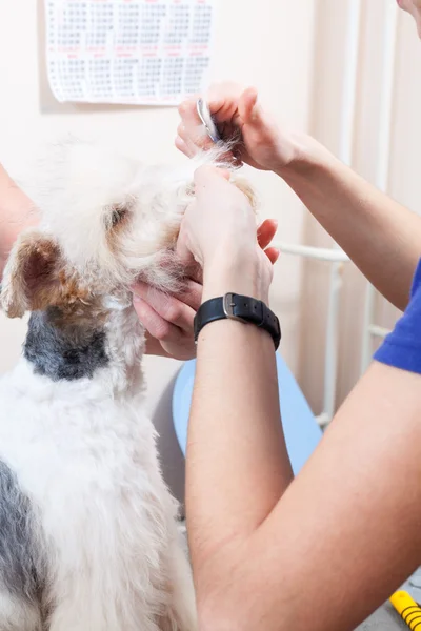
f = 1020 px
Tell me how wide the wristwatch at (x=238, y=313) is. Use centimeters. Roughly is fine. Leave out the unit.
2
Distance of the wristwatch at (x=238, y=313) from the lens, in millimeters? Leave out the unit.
758
